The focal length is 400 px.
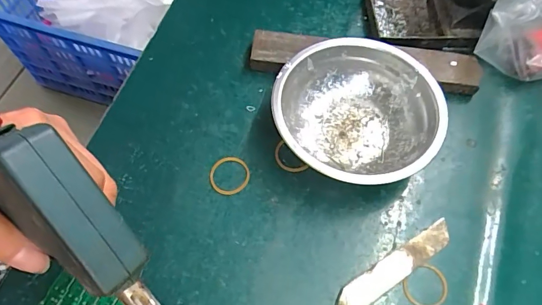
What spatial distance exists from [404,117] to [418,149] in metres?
0.042

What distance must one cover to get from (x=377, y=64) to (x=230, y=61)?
131 millimetres

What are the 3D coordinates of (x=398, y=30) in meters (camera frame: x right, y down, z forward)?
(0.121, -0.116, 0.380)

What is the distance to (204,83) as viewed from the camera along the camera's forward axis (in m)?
0.351

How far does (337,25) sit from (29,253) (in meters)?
0.316

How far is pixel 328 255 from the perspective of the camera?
0.954 feet

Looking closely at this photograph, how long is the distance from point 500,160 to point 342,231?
145 mm

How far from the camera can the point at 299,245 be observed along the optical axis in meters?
0.294

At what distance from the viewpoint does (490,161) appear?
12.85 inches

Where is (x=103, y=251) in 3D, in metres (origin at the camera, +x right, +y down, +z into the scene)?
(-0.075, 0.044, 0.180)

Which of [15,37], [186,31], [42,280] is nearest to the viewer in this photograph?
[42,280]

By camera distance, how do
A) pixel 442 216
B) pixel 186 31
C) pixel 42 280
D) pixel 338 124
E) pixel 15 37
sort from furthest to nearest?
pixel 15 37 → pixel 186 31 → pixel 338 124 → pixel 442 216 → pixel 42 280

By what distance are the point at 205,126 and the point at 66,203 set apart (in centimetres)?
16.9

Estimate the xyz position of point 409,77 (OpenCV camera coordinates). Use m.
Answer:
(0.112, -0.061, 0.325)

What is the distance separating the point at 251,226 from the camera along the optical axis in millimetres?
299

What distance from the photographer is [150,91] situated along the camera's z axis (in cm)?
35.0

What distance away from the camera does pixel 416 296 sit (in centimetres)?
27.8

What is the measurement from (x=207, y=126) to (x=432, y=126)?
0.584 ft

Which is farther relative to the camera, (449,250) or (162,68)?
(162,68)

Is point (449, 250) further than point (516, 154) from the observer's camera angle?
No

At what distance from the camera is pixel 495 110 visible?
353mm

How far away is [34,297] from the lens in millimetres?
272

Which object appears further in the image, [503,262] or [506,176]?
[506,176]
